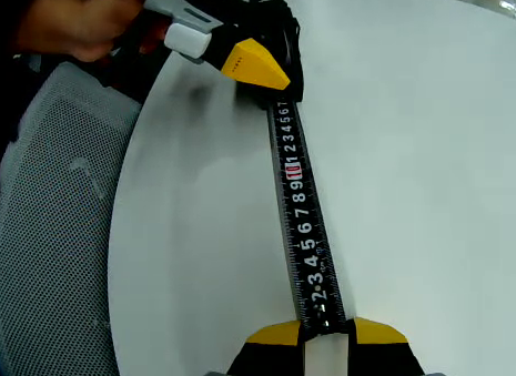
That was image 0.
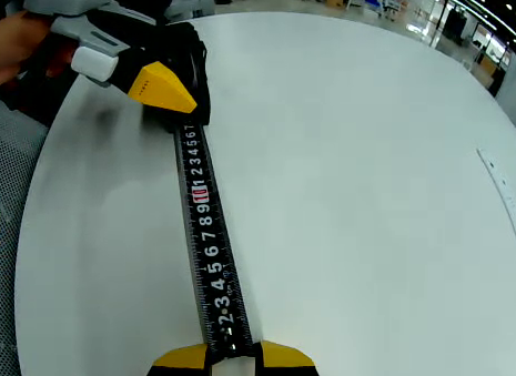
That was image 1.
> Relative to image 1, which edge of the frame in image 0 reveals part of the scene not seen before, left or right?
left
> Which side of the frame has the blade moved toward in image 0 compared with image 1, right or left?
right
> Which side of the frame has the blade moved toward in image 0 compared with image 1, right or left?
right
